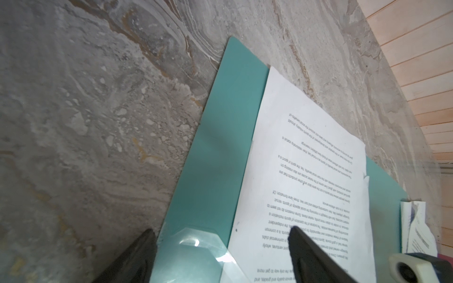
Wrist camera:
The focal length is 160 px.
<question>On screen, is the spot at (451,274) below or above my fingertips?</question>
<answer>Below</answer>
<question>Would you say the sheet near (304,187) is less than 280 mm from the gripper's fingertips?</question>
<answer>Yep</answer>
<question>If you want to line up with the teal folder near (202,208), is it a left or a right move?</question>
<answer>Left</answer>
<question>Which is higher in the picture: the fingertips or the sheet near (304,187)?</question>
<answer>The sheet near (304,187)</answer>
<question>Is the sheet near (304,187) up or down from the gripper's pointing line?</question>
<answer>Down</answer>
